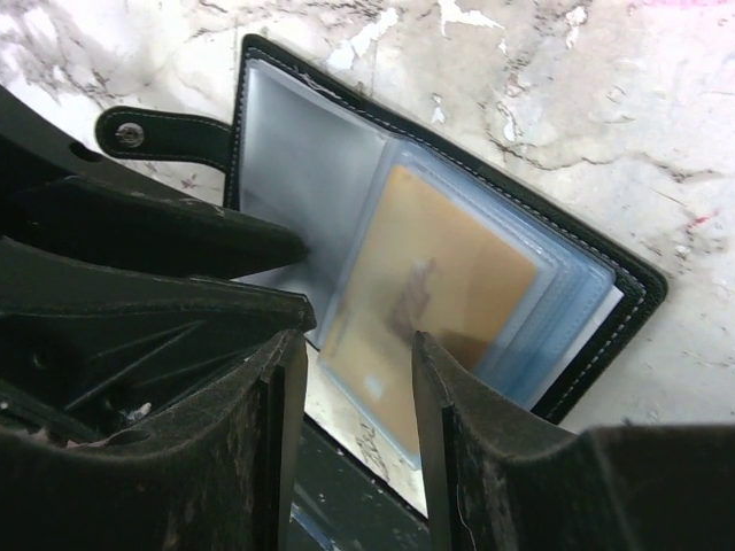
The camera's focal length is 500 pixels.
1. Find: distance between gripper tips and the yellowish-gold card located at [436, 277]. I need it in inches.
about 1.3 in
